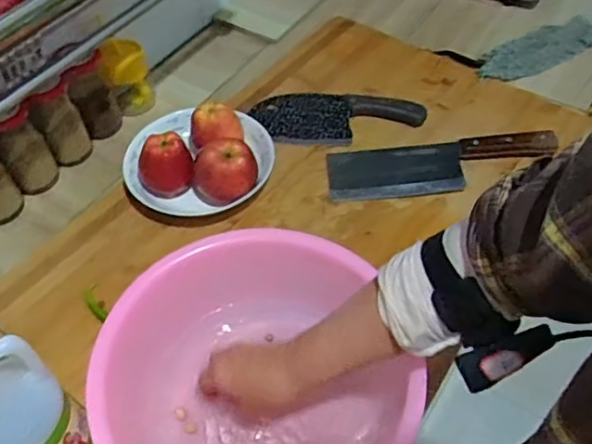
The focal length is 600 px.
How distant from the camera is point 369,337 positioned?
1.500ft

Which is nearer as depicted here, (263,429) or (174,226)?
(263,429)

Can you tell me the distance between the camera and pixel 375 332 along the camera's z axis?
0.46m

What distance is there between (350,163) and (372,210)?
0.251ft

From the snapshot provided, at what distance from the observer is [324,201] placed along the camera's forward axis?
2.411 ft

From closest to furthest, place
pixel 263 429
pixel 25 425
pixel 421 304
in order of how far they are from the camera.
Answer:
1. pixel 421 304
2. pixel 25 425
3. pixel 263 429

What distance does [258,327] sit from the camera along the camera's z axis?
2.004ft

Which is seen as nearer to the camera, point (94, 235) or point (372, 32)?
point (94, 235)

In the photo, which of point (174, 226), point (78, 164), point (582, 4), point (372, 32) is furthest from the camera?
point (582, 4)

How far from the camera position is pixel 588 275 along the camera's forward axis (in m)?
0.32

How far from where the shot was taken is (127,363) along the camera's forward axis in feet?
1.80

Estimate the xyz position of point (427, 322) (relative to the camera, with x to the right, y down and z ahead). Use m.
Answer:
(0.092, 0.071, 0.424)

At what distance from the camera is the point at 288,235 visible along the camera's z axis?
59.1 cm

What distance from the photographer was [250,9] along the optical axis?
3.295 ft

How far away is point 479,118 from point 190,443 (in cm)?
55.7

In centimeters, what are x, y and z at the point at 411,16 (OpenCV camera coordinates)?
(20.0, -35.6, 104.4)

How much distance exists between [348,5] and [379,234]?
19.70 inches

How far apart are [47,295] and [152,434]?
207 mm

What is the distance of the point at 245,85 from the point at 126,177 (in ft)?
0.85

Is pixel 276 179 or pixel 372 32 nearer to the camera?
pixel 276 179

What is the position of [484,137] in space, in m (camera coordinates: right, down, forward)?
(0.239, -0.107, 0.762)

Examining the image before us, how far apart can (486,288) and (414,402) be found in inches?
5.60

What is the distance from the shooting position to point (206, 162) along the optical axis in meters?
0.70
